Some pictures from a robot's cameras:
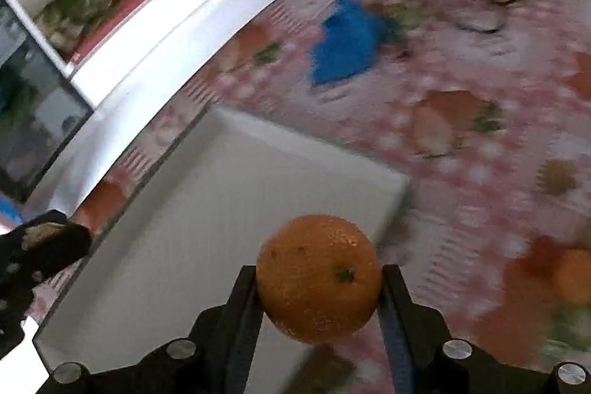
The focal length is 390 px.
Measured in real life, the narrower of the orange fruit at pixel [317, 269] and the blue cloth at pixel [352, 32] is the orange fruit.
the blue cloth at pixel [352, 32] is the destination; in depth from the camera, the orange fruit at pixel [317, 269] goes farther
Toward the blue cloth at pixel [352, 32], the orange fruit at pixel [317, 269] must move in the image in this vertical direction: up.
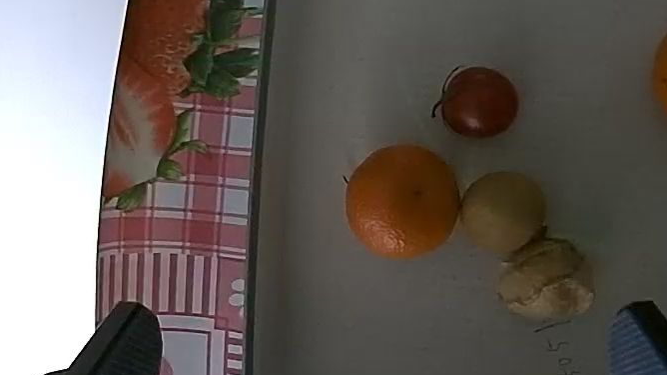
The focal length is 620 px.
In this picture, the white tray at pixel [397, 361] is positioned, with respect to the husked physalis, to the left.
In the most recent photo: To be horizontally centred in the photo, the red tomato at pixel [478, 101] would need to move left.
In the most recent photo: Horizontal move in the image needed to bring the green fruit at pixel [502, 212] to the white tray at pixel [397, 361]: left.
